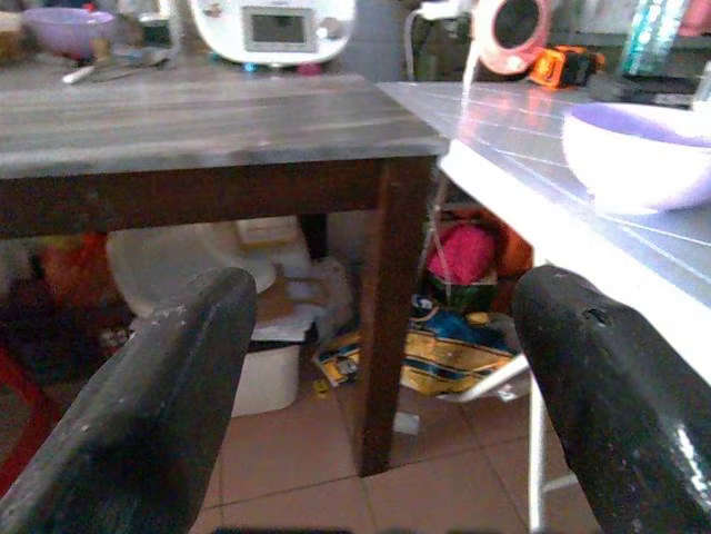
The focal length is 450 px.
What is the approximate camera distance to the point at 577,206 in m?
0.364

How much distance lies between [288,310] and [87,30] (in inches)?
23.62

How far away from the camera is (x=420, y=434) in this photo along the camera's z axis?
100.4cm

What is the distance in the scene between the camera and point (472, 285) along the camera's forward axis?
3.362ft

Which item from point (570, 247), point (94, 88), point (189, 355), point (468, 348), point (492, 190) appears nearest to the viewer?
point (189, 355)

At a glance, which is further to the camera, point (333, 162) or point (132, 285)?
point (132, 285)

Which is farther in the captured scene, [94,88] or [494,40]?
[494,40]

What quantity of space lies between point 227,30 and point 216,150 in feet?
1.350

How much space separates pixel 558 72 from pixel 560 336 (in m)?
0.824

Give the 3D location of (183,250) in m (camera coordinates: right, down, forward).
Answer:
(-0.394, -0.033, 1.021)

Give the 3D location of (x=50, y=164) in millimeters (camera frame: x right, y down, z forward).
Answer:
(-276, -91, 405)

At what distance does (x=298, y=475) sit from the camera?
0.908 metres

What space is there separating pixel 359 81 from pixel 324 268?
1.501ft

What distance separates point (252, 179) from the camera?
0.483m

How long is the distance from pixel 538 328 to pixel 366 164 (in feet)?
1.444

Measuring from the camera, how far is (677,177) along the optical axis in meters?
0.309

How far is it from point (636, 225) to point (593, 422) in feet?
1.066

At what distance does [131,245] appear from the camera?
101.3cm

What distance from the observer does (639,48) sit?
814mm

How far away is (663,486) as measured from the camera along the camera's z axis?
56 millimetres

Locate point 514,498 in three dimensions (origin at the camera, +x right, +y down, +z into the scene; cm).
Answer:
(31.0, 46.3, 89.6)

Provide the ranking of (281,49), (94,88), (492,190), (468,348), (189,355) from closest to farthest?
(189,355) → (492,190) → (94,88) → (281,49) → (468,348)

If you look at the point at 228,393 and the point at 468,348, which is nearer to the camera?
the point at 228,393
